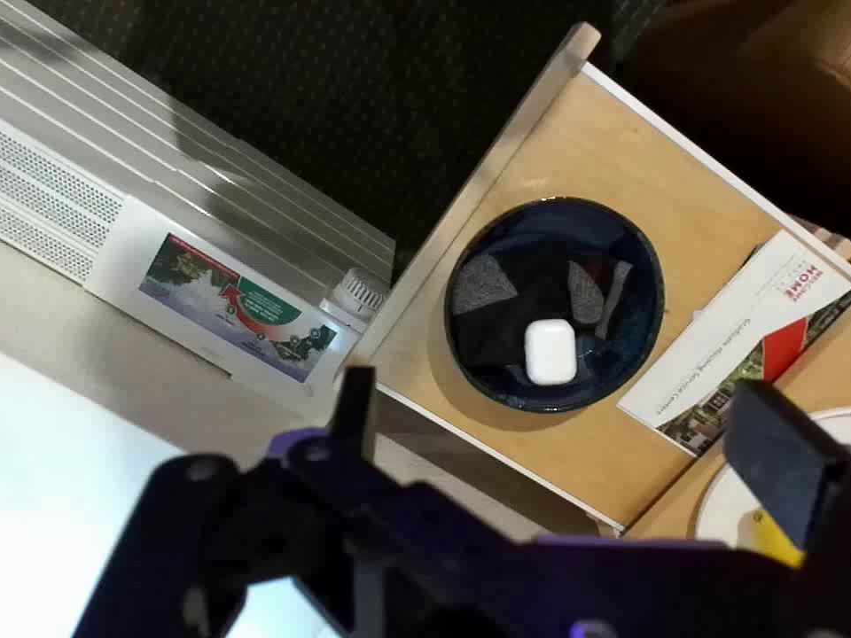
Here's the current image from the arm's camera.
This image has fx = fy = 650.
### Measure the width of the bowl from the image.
19.5 cm

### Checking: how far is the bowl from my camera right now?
57.9 cm

